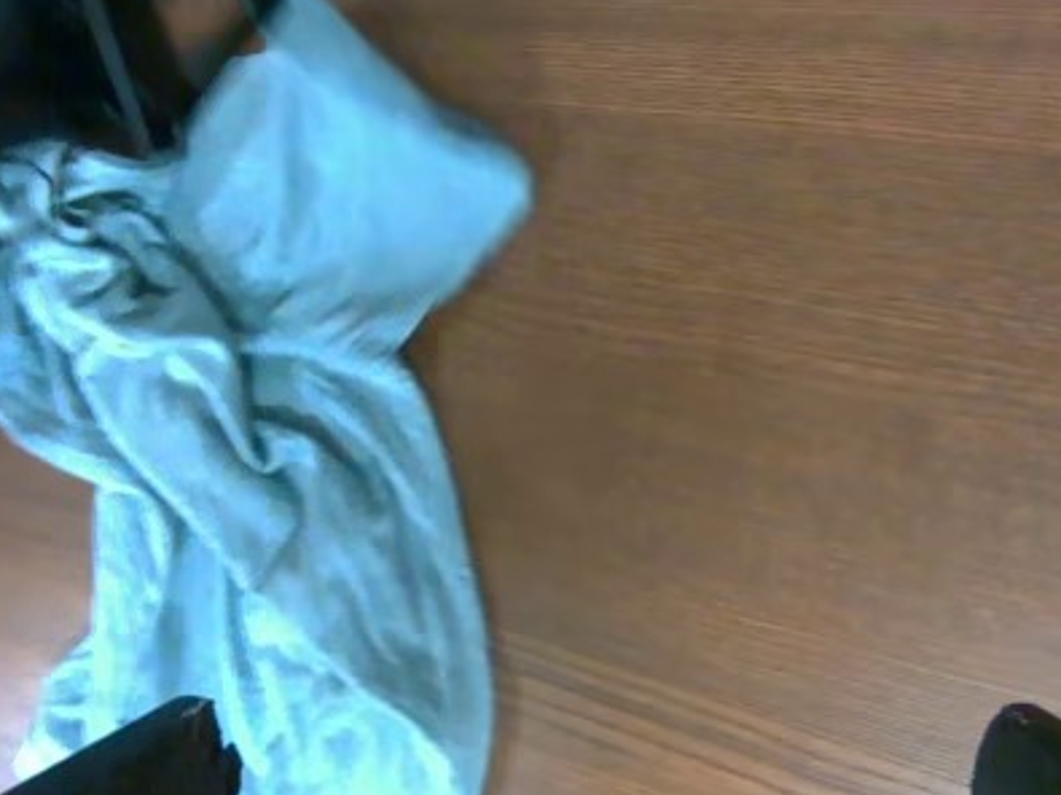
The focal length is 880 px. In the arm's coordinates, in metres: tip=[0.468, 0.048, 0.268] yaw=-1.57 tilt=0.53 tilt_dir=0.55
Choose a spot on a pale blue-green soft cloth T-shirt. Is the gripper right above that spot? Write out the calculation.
Pale blue-green soft cloth T-shirt: at (189, 307)
Going straight down, the gripper lands at: (797, 524)
Error right in the image ≈ -0.297 m
Error up in the image ≈ 0.098 m
Image right, in the arm's axes = (cos(yaw), sin(yaw)) = (cos(-1.57), sin(-1.57)) = (0.001, -1.000)
Image up, in the arm's axes = (-sin(yaw), cos(yaw)) = (1.000, 0.001)
Move = error right × image right + error up × image up = -0.297 × (0.001, -1.000) + 0.098 × (1.000, 0.001) = (0.098, 0.297) m
New position = tip + move = (0.468, 0.048) + (0.098, 0.297) = (0.566, 0.345) m
Distance to move = √(0.098² + 0.297²) = 0.313 m
Lined up (within 0.02 m)? 0.313 ≥ 0.02, so no
